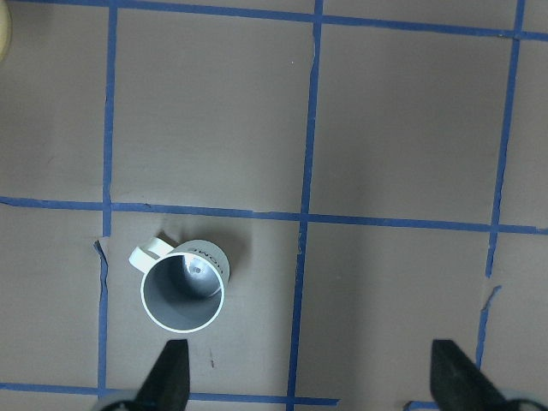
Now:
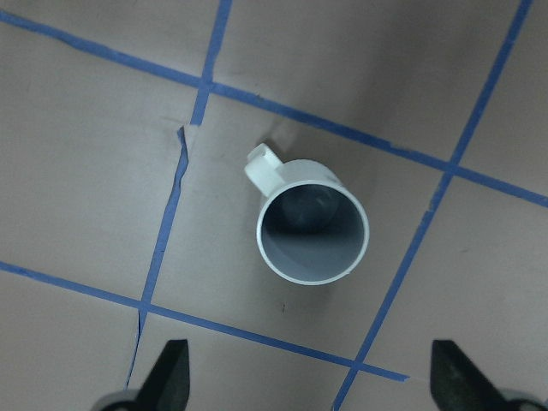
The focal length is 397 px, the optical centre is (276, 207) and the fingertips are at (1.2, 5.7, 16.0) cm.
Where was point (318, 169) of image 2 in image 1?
[191, 245]
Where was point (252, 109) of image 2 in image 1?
[144, 214]
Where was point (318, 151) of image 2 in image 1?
[201, 231]
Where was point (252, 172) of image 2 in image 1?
[132, 259]
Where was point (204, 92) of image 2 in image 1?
[107, 211]
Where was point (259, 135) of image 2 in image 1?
[155, 231]
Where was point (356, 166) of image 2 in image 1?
[233, 234]
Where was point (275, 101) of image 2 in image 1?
[159, 204]
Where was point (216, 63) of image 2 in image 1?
[110, 189]
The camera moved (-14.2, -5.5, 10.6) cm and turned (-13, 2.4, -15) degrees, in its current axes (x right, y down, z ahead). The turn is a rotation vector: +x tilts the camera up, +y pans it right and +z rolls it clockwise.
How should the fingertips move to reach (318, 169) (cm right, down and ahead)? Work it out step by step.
In image 1: (191, 245)
Lens distortion: small
Corrected for the turn = (191, 245) rotated by (13, -2.4, 15) degrees = (177, 129)
Parallax in x = 177 − 318 = -141 px
Pixels from centre = 177 − 276 = -99 px
Depth = (focal length × move right − pixels from centre × move ahead) / parallax = (397 × (-14.2) − (-99) × 10.6) / (-141) = (-5637.4 − (-1049.4)) / (-141) = -4588 / (-141) = 32.5 cm
Right of the camera = (x − centre x) × depth / focal length = (318 − 276) × 32.5 / 397 = 3.4 cm
Down from the camera = (y − centre y) × depth / focal length = (169 − 207) × 32.5 / 397 = -3.1 cm
From the fingertips = (right, down, depth) − fingertips = (3.4, -3.1, 32.5) − (1.2, 5.7, 16.0) = (2.2, -8.8, 16.5) cm
Between the fingers? no
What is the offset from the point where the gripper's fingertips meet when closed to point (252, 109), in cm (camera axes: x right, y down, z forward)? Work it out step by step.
In image 1: (144, 214)
Lens distortion: small
Corrected for the turn = (144, 214) rotated by (13, -2.4, 15) degrees = (136, 84)
Parallax in x = 136 − 252 = -116 px
Pixels from centre = 136 − 276 = -140 px
Depth = (focal length × move right − pixels from centre × move ahead) / parallax = (397 × (-14.2) − (-140) × 10.6) / (-116) = (-5637.4 − (-1484)) / (-116) = -4153.4 / (-116) = 35.8 cm
Right of the camera = (x − centre x) × depth / focal length = (252 − 276) × 35.8 / 397 = -2.2 cm
Down from the camera = (y − centre y) × depth / focal length = (109 − 207) × 35.8 / 397 = -8.8 cm
From the fingertips = (right, down, depth) − fingertips = (-2.2, -8.8, 35.8) − (1.2, 5.7, 16.0) = (-3.4, -14.5, 19.8) cm
Between the fingers? no
